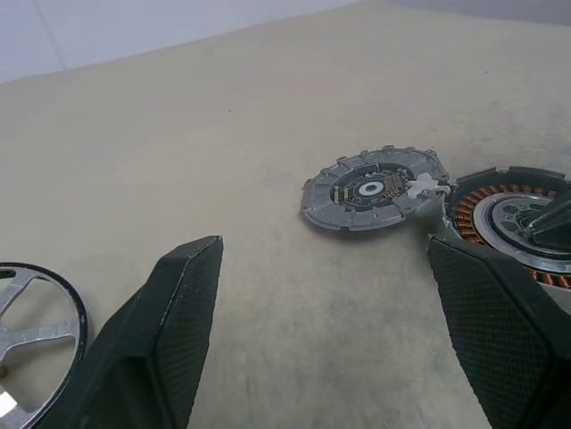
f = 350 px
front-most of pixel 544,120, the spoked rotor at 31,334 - The spoked rotor at 31,334.
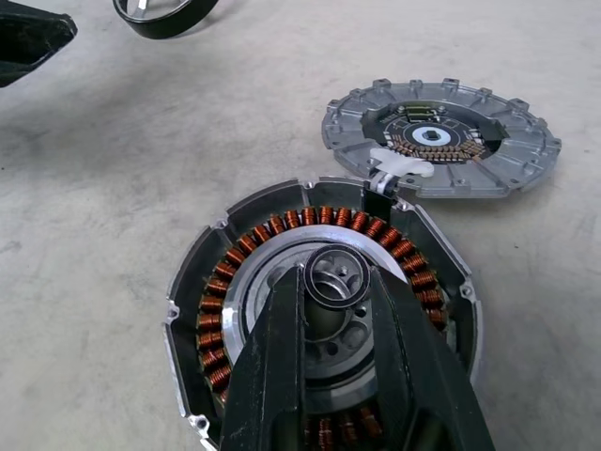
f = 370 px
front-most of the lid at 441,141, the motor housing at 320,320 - The motor housing.
